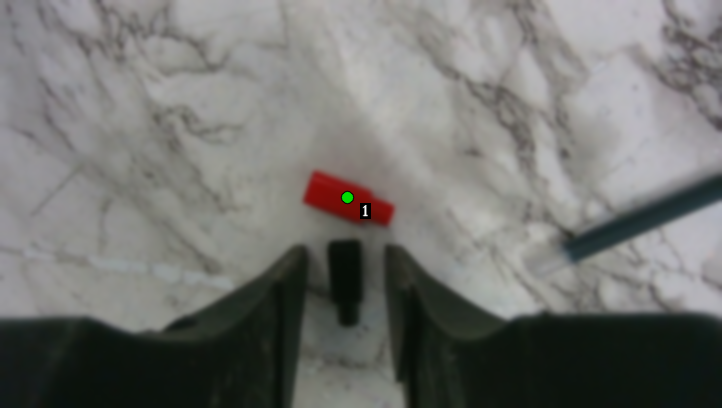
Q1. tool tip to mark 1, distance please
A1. ~0.024 meters.

